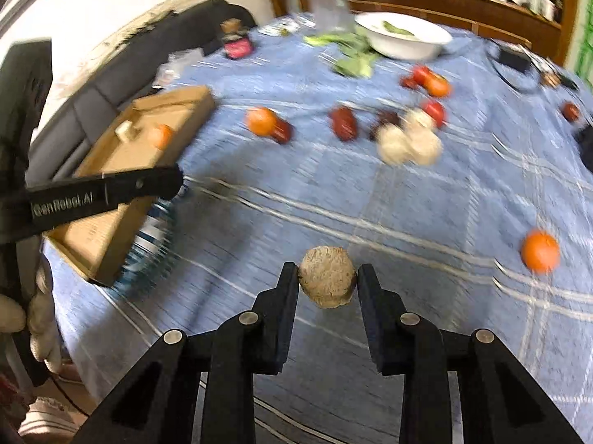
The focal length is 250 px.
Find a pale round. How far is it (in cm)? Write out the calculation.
Location: (327, 283)
Edges: (327, 245), (327, 308)
Apparent span = 308 − 245 = 63 px
Actual span ≈ 3.1 cm
Distance from the camera = focal length × actual span ÷ apparent span = 250 × 3.1 ÷ 63 = 12.3 cm
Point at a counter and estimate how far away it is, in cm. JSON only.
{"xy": [412, 208], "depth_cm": 20.0}
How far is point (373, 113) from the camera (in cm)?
27.2
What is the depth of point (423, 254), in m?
0.177
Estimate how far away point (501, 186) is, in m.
0.196
